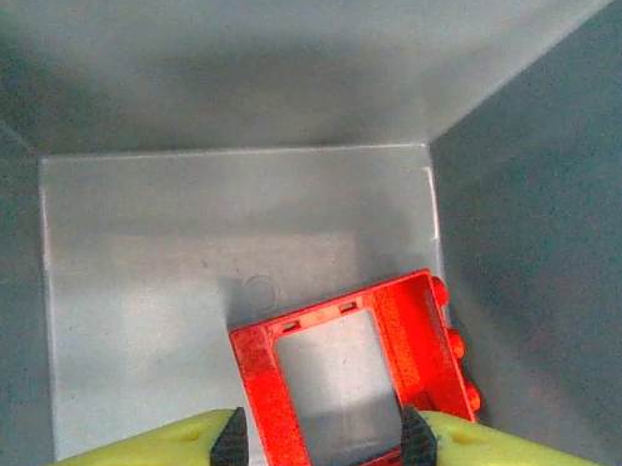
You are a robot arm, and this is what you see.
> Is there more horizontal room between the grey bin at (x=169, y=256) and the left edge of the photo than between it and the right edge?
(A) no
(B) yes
A
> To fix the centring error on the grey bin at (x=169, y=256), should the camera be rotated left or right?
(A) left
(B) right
A
